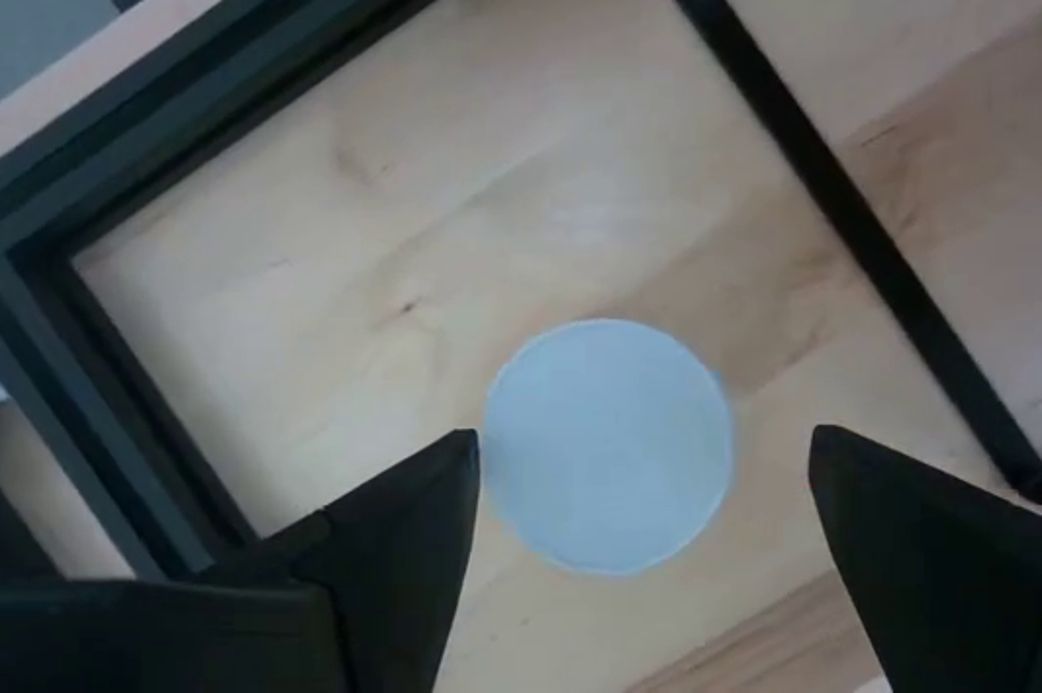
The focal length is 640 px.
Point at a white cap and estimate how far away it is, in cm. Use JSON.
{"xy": [610, 472], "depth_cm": 10.8}
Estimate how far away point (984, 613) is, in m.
0.066
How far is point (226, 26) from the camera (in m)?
0.155
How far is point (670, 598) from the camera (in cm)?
17.4
